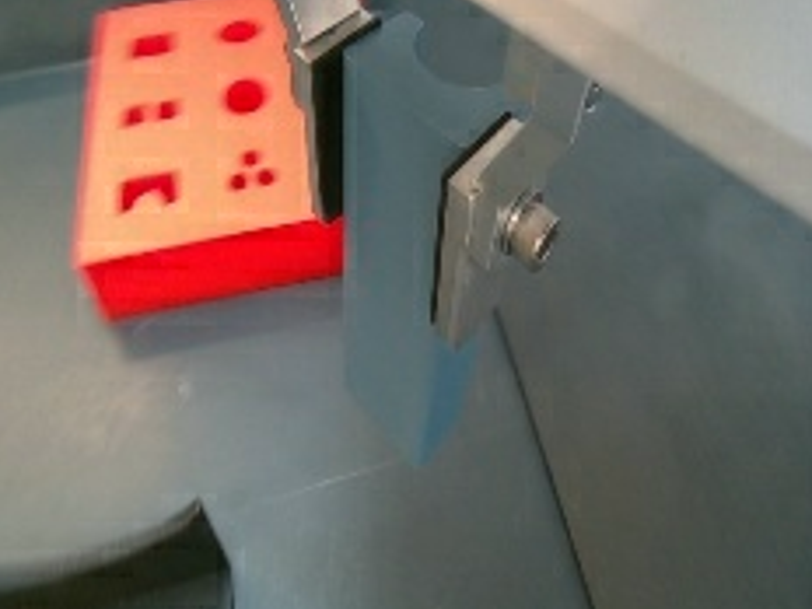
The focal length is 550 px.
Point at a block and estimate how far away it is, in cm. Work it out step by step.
Pixel: (194, 169)
Edge pixels: (159, 5), (217, 296)
Size in the image = sqrt((217 - 159)^2 + (296 - 5)^2) = 297 px
Real size: about 23.1 cm
Depth = focal length * real size / size in the image = 550 * 23.1 / 297 = 42.8 cm
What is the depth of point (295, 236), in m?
0.391
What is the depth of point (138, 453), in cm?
36.2
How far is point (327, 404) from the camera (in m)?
0.379
